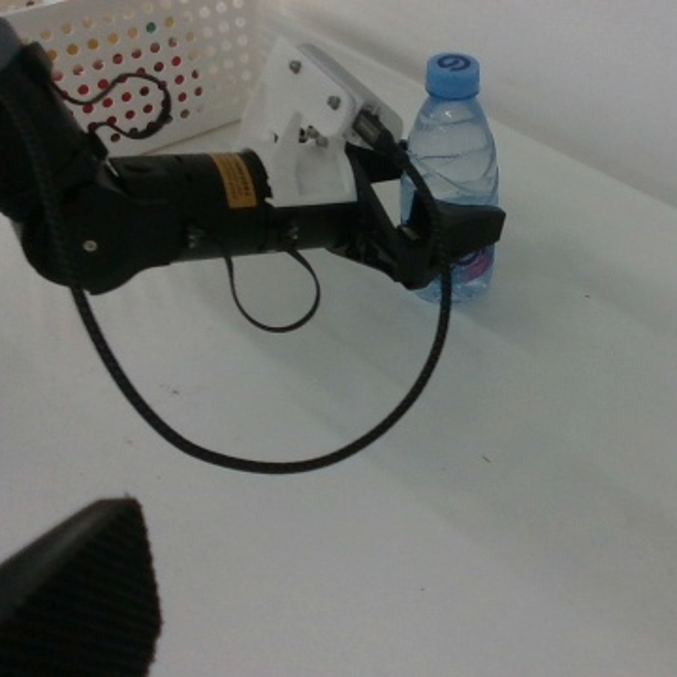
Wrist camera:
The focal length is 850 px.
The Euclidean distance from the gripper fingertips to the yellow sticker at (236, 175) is 34.3cm.
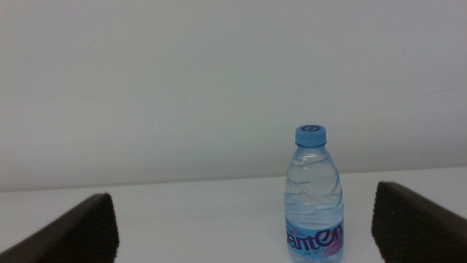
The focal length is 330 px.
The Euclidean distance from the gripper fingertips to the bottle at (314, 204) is 24.3cm.
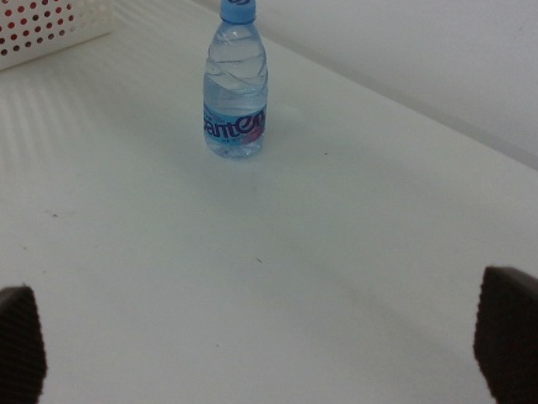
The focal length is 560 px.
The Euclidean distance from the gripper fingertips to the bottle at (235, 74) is 41.7cm.
